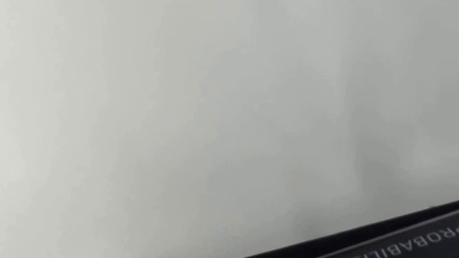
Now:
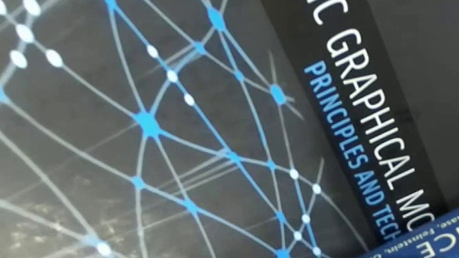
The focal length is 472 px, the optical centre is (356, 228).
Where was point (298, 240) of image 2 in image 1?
out of view
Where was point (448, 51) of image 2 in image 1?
out of view
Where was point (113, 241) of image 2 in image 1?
out of view
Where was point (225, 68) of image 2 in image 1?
out of view
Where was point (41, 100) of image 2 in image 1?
out of view
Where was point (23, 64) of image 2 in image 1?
out of view
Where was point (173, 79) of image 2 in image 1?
out of view
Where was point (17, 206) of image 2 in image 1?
out of view
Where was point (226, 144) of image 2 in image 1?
out of view
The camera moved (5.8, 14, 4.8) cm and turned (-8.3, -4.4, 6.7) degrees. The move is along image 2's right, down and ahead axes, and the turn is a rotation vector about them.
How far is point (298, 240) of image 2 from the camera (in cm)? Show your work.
Match in image 1: out of view, so can't triangulate
Depth by eye ≈ 17.9 cm
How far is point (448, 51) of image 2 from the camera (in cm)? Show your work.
Match in image 1: out of view, so can't triangulate
Depth by eye ≈ 15.8 cm
